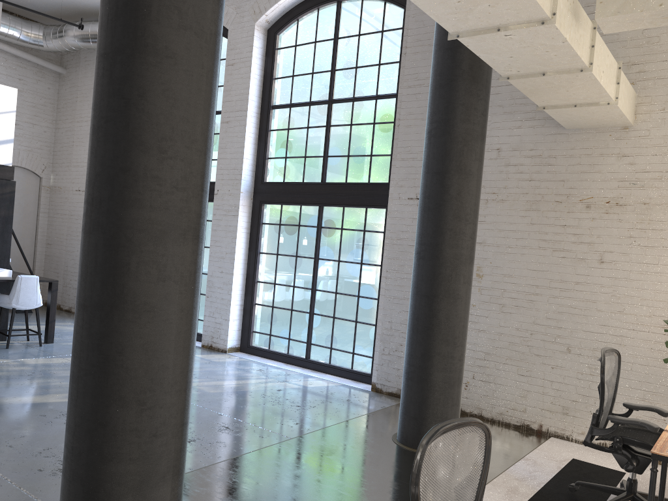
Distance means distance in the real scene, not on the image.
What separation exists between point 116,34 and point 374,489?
10.6 feet

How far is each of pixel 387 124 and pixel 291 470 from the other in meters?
4.52

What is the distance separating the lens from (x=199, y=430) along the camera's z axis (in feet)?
16.2

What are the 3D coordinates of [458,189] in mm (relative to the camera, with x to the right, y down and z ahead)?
(1045, -585, 4838)

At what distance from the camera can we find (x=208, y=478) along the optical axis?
3956 millimetres

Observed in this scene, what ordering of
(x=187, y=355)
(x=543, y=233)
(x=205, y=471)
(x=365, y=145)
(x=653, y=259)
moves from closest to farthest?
(x=187, y=355), (x=205, y=471), (x=653, y=259), (x=543, y=233), (x=365, y=145)

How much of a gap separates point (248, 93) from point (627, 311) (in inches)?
224

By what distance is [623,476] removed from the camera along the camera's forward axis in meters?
4.71

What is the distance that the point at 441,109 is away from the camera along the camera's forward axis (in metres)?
4.89

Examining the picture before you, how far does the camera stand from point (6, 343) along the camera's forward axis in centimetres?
766

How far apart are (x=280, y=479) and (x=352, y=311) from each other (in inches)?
141

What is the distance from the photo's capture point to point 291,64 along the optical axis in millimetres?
8234

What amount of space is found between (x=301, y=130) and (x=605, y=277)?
14.7 feet

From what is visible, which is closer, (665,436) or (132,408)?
(132,408)

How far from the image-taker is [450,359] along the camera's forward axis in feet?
16.0

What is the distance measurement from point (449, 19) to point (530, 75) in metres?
1.11

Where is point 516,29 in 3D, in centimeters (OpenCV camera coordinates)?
(104, -131, 330)

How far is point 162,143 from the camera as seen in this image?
2375 mm

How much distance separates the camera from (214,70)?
256 centimetres

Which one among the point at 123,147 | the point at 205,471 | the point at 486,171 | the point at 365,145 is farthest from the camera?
the point at 365,145

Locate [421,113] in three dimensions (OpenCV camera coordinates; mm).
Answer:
(1002, -1663, 6608)

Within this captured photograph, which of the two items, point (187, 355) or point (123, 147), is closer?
point (123, 147)
